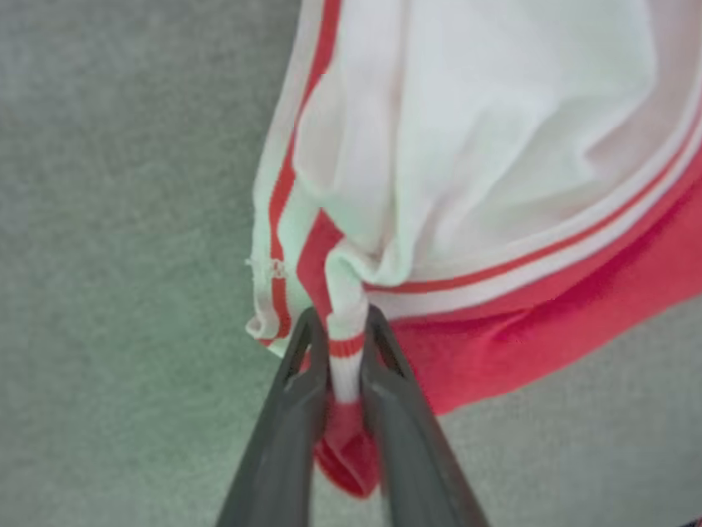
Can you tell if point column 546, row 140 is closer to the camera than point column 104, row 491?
Yep.

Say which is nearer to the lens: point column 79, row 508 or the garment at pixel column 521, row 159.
garment at pixel column 521, row 159

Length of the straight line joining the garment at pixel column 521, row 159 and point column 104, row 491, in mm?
154

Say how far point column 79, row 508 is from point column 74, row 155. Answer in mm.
109

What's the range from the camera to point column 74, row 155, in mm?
90

